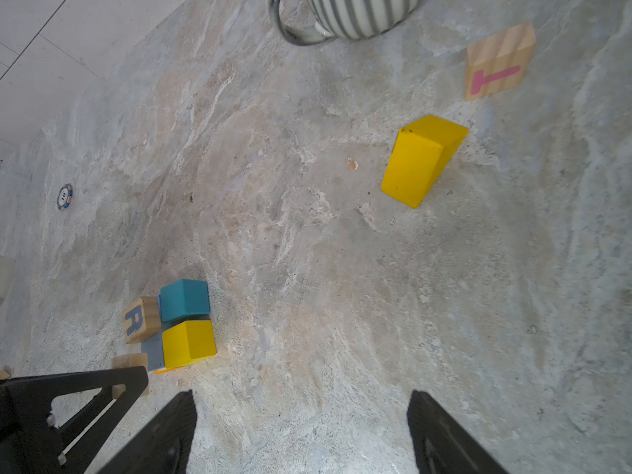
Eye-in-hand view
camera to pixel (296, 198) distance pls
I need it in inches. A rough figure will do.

About 9in from the camera.

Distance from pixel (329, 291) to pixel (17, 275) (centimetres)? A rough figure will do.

58cm or so.

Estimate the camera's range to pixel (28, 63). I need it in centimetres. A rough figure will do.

Close to 42cm.

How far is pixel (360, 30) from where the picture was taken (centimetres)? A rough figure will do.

Around 21cm.

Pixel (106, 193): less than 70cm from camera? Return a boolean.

true

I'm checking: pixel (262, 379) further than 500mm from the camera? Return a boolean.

false

